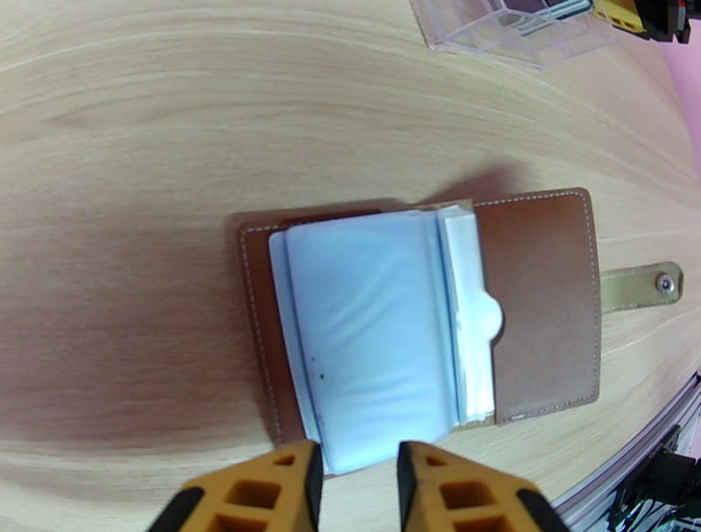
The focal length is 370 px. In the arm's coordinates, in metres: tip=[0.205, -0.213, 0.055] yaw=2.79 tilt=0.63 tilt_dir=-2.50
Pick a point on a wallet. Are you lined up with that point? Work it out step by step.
Wallet: at (407, 322)
Where the gripper would land if lowered straight down: (319, 412)
Gap right in the image ≈ 0.034 m
Gap up in the image ≈ 0.032 m
Image right, in the arm's axes = (cos(yaw), sin(yaw)) = (cos(2.79), sin(2.79)) = (-0.939, 0.344)
Image up, in the arm's axes = (-sin(yaw), cos(yaw)) = (-0.344, -0.939)
Move = gap right × image right + gap up × image up = 0.034 × (-0.939, 0.344) + 0.032 × (-0.344, -0.939) = (-0.043, -0.018) m
Target = tip + move = (0.205, -0.213) + (-0.043, -0.018) = (0.162, -0.231) m
Distance to move = √((-0.043)² + (-0.018)²) = 0.047 m
Lined up (within 0.02 m)? 0.047 ≥ 0.02, so no
